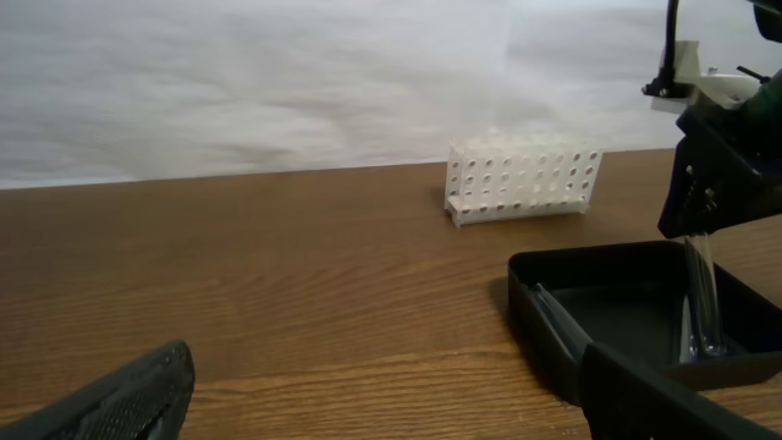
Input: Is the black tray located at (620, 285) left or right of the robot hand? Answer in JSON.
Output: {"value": "right"}
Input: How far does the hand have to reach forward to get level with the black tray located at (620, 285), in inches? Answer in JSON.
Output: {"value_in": 10.1}
